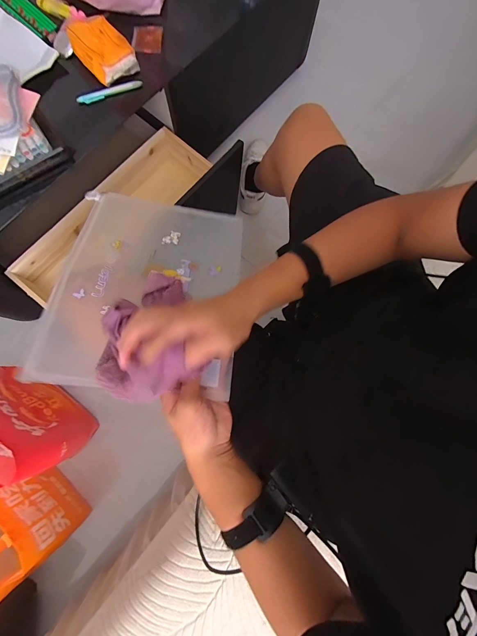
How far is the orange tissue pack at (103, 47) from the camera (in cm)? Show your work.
Edge pixels: (74, 18), (126, 76)
Actual size across the line of sight ≈ 16.1 cm
Apparent size = √((126 − 74)² + (76 − 18)²) = 78 px
Focal length ≈ 300 px
Depth = focal length × actual size ÷ apparent size = 300 × 16.1 ÷ 78 = 61.9 cm
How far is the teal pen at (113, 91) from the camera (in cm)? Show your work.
Edge pixels: (77, 103), (142, 81)
Actual size across the line of sight ≈ 14.5 cm
Apparent size = √((142 − 77)² + (103 − 81)²) = 69 px
Depth = focal length × actual size ÷ apparent size = 300 × 14.5 ÷ 69 = 63.0 cm
